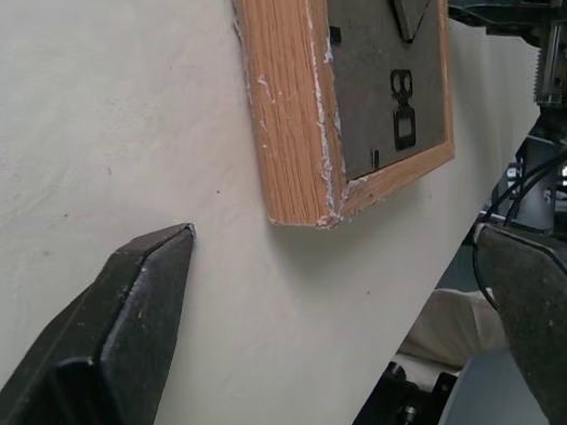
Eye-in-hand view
Question: Of pixel 192,41 and pixel 45,288, which one is farther from the camera?
Answer: pixel 192,41

Question: Is pixel 406,288 more remote from the camera than pixel 381,67? Return a boolean.
Answer: true

Question: By what amount is pixel 474,21 deeper than pixel 315,407 in m?
Answer: approximately 0.079 metres

Question: Depth of pixel 266,388 from the viewer in m?
Answer: approximately 0.128 metres

Question: I'd like to know the distance between pixel 474,21 and pixel 266,388. Report lengths in m.
Answer: approximately 0.218 metres

Question: Give me the direct distance from pixel 406,288 to pixel 381,67. Report lengths in m.
Answer: approximately 0.123 metres

Question: How far is pixel 45,288 to pixel 192,41 in m?
Answer: approximately 0.063 metres

